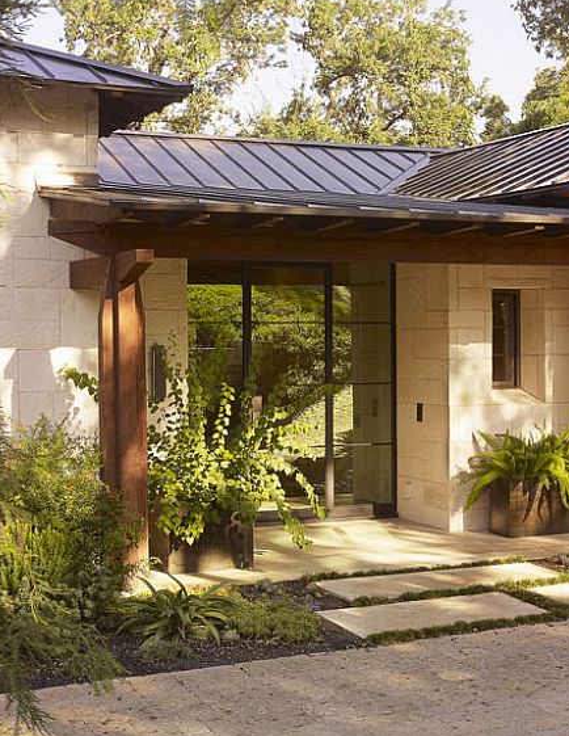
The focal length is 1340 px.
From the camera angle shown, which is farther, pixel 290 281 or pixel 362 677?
pixel 290 281

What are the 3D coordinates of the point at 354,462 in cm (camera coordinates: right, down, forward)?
(75, 101, 1431)

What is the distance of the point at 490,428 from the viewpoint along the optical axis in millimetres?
13375

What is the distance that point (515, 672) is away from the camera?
26.5 feet

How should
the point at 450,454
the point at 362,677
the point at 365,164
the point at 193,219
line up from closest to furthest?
the point at 362,677, the point at 193,219, the point at 450,454, the point at 365,164

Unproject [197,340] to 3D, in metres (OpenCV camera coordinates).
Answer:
(-0.84, -0.26, 13.34)

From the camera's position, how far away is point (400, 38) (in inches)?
1371

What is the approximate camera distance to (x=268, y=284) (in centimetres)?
1373

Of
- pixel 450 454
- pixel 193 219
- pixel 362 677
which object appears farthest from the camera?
pixel 450 454

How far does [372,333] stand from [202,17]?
37.8ft

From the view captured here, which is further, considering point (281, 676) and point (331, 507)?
point (331, 507)

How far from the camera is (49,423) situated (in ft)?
36.2

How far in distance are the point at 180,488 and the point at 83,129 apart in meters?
3.03

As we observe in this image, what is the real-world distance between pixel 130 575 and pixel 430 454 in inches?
177

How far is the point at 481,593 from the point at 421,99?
86.7 ft

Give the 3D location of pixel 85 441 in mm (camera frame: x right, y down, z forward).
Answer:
(-1602, 606, 11121)

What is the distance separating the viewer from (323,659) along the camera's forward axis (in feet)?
28.1

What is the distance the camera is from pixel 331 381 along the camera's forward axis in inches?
552

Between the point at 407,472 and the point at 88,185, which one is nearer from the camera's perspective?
the point at 88,185

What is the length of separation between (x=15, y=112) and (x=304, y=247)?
8.28 ft

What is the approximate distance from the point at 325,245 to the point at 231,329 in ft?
8.76

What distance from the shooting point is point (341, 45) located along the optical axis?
113 ft

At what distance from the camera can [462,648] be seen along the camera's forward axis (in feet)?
28.7
